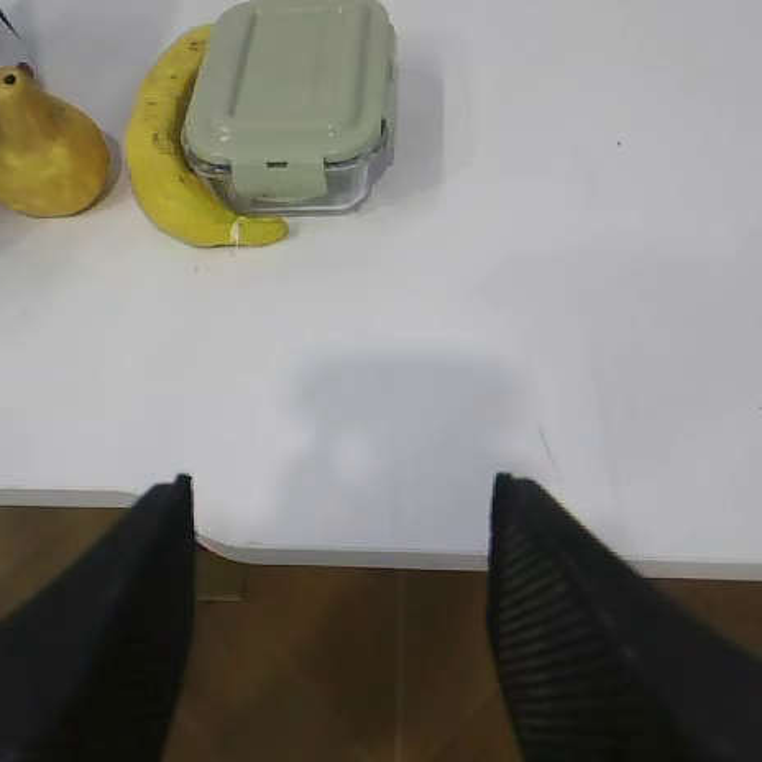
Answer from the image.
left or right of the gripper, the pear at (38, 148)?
For the pear at (38, 148), it's left.
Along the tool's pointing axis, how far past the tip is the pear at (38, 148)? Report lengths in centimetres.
33.8 cm.
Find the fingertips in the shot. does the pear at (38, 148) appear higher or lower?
The pear at (38, 148) is higher in the shot.
